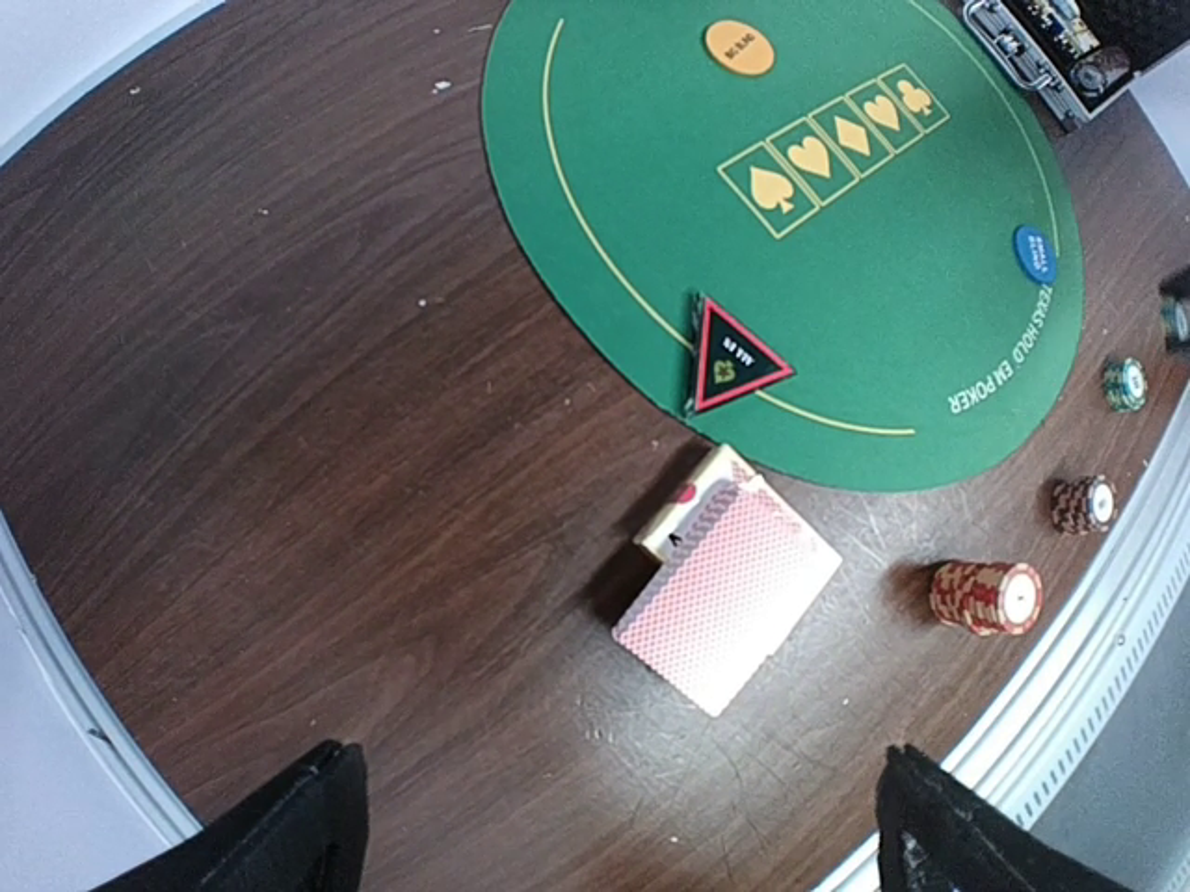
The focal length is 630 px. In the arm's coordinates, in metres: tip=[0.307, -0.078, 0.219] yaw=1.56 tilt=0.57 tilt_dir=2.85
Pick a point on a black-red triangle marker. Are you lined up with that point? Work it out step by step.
Black-red triangle marker: pixel (737, 363)
Spot straight below the gripper: (541, 624)
Offset right in the picture: about 0.099 m
Offset up in the picture: about 0.134 m
Picture right, in the arm's axes = (cos(yaw), sin(yaw)) = (cos(1.56), sin(1.56)) = (0.011, 1.000)
Picture up, in the arm's axes = (-sin(yaw), cos(yaw)) = (-1.000, 0.011)
Move = offset right * picture right + offset up * picture up = 0.099 * (0.011, 1.000) + 0.134 * (-1.000, 0.011) = (-0.133, 0.100) m
Target = tip + move = (0.307, -0.078) + (-0.133, 0.100) = (0.174, 0.022) m
Distance to move = sqrt((-0.133)^2 + 0.100^2) = 0.166 m
Lined up (within 0.02 m)? 0.166 >= 0.02, so no
